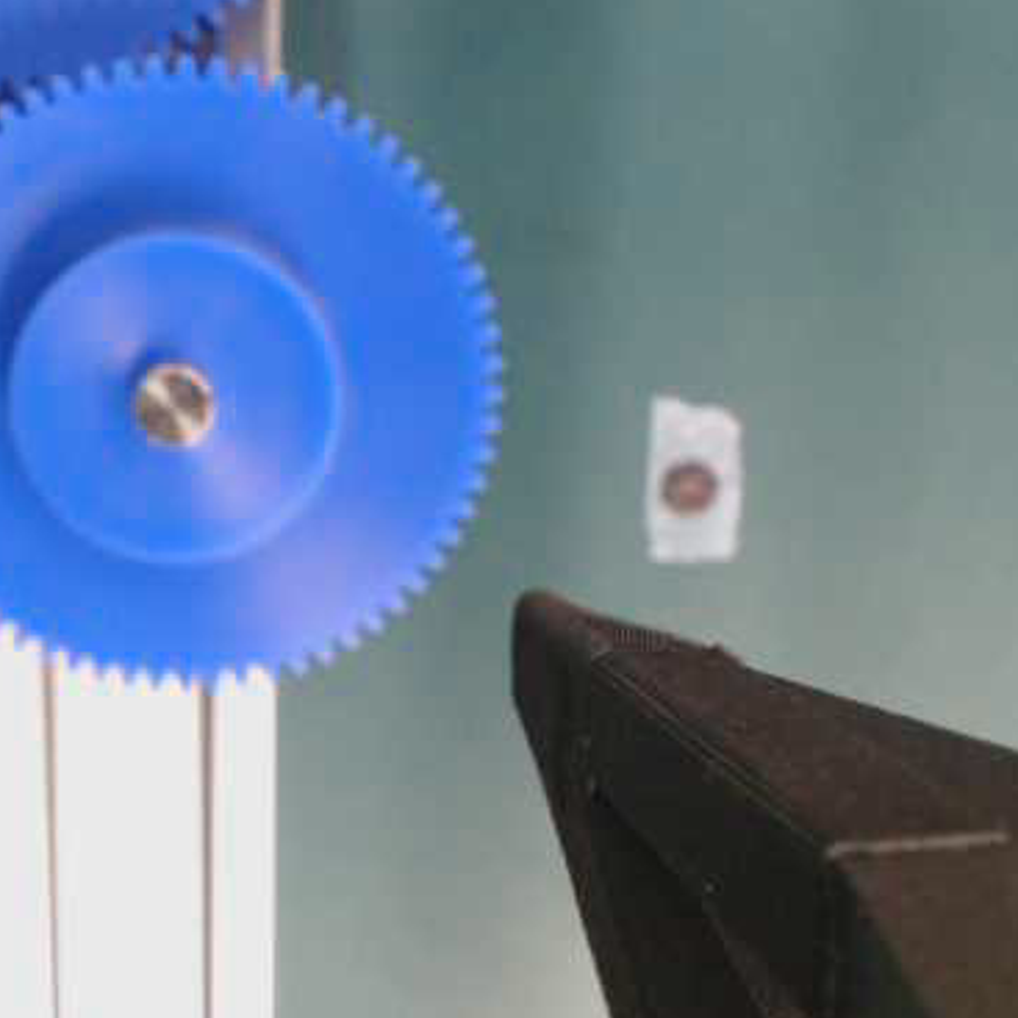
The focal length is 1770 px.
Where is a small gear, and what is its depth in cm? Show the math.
Location: (178, 348)
Edges: (102, 667), (259, 80)
Apparent size = √((259 − 102)² + (667 − 80)²) = 608 px
Physical size ≈ 9.5 cm
Distance = focal length × physical size / apparent size = 1770 × 9.5 / 608 = 27.7 cm
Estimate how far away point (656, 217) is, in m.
0.336
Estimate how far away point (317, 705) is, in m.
0.361
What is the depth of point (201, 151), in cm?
26.5
